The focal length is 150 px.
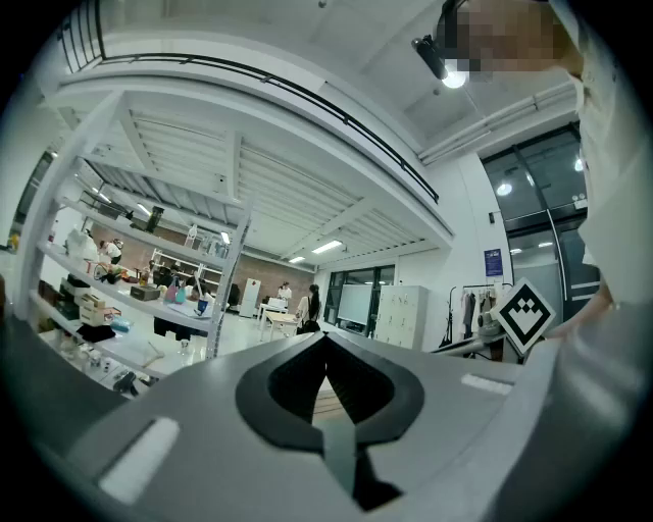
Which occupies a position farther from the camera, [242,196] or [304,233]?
[304,233]

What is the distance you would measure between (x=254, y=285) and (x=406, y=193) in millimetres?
5638

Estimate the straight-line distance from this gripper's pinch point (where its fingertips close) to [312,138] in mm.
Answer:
1653

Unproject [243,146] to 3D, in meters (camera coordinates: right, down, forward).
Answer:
(-1.073, -1.439, 1.578)

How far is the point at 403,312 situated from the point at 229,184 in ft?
12.458

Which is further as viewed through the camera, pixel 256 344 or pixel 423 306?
pixel 256 344

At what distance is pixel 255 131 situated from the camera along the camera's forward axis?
1.130m

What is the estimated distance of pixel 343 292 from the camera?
551.1 cm

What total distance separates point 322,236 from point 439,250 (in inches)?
102.26

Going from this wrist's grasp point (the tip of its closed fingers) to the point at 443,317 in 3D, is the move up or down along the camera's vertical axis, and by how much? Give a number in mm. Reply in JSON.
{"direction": "down", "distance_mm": 1078}

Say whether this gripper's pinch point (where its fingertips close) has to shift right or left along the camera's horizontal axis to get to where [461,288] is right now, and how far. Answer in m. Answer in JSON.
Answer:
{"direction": "right", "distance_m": 2.283}

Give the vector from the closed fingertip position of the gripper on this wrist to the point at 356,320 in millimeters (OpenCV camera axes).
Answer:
(920, 1918, 4481)

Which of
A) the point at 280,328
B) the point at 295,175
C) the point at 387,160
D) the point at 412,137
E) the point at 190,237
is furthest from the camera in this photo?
the point at 280,328

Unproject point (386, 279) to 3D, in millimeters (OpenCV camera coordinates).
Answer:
(1692, 625, 4219)

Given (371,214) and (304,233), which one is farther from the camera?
(304,233)

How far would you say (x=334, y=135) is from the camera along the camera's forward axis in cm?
138.9

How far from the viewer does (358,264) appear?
4.889 m

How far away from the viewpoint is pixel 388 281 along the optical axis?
4.141 metres

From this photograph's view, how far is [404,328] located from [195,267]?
655.9 centimetres

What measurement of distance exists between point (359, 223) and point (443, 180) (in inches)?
99.23

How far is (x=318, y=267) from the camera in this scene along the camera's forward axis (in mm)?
6089

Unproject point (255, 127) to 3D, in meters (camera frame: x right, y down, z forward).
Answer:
(-0.661, -1.208, 1.097)

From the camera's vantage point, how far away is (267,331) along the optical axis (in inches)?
162.16

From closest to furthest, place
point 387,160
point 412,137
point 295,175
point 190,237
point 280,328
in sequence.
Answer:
point 190,237
point 387,160
point 295,175
point 412,137
point 280,328

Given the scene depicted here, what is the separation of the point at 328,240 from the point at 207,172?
306.6 cm

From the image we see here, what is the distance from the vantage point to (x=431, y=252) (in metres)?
3.012

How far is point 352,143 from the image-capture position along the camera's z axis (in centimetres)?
144.5
